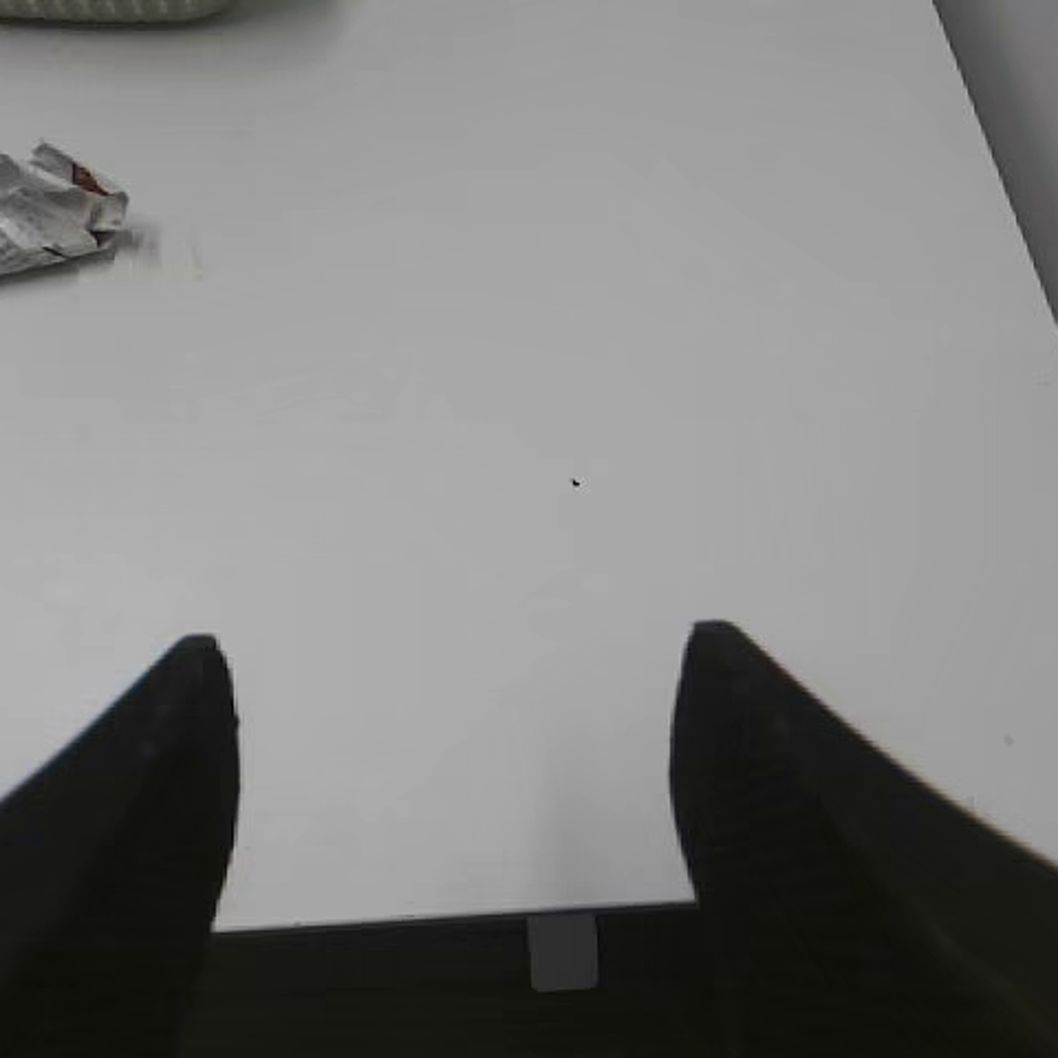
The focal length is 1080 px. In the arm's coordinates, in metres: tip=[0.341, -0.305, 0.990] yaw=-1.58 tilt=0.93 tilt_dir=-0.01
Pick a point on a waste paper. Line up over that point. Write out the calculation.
Waste paper: pixel (3, 219)
Spot straight below the gripper: (453, 933)
Gap right in the picture: about -0.153 m
Gap up in the picture: about 0.229 m
Picture right, in the arm's axes = (cos(yaw), sin(yaw)) = (cos(-1.58), sin(-1.58)) = (-0.009, -1.000)
Picture up, in the arm's axes = (-sin(yaw), cos(yaw)) = (1.000, -0.009)
Move = gap right * picture right + gap up * picture up = -0.153 * (-0.009, -1.000) + 0.229 * (1.000, -0.009) = (0.230, 0.151) m
Target = tip + move = (0.341, -0.305) + (0.230, 0.151) = (0.571, -0.154) m
Length of the move = sqrt(0.230^2 + 0.151^2) = 0.275 m
Lined up before moving (within 0.02 m)? 0.275 >= 0.02, so no
